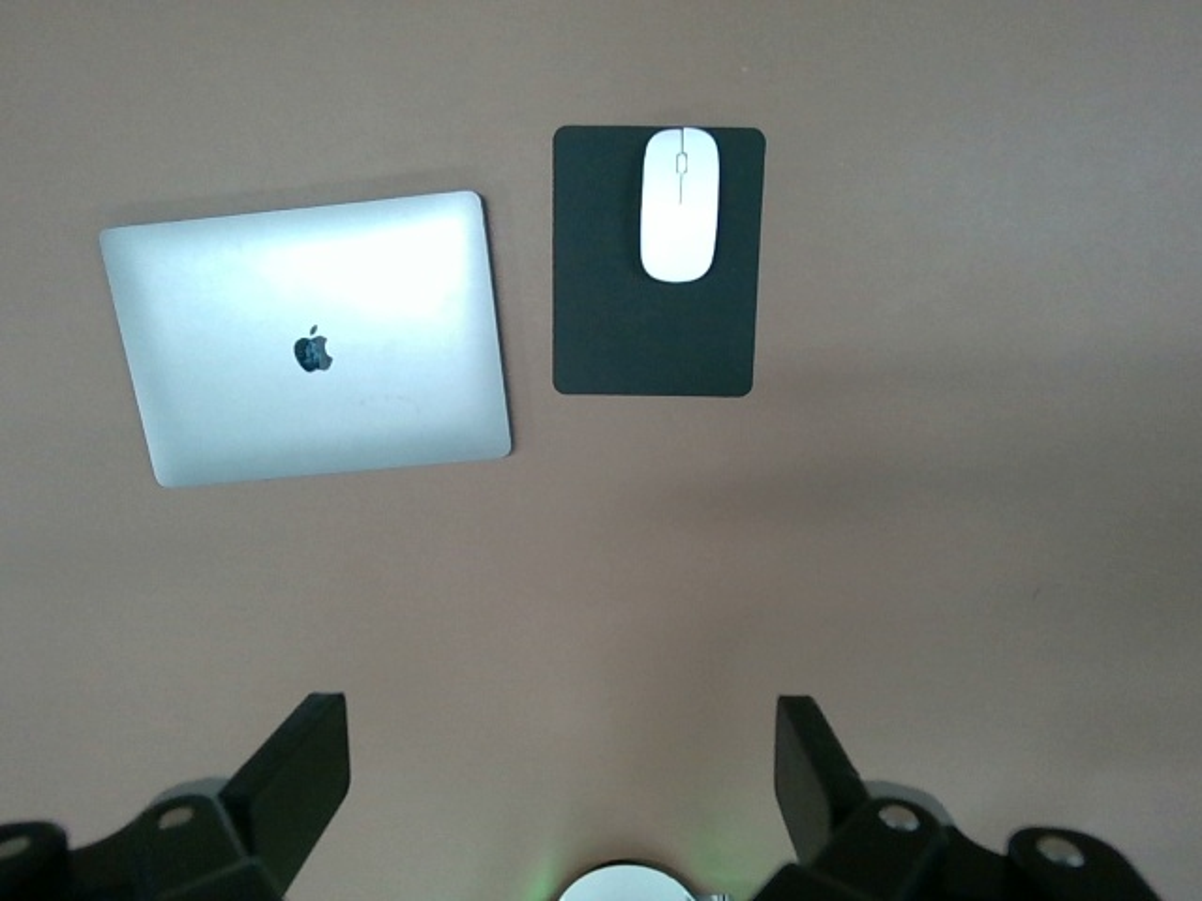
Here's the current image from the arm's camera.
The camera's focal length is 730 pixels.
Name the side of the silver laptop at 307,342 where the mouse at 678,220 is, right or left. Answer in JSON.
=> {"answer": "right"}
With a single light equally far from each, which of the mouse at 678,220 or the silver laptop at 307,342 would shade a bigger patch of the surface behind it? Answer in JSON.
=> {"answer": "the silver laptop"}
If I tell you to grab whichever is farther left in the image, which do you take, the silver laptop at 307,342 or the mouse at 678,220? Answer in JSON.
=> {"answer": "the silver laptop"}
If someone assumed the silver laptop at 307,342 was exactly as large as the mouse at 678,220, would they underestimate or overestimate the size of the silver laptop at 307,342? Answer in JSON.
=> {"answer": "underestimate"}
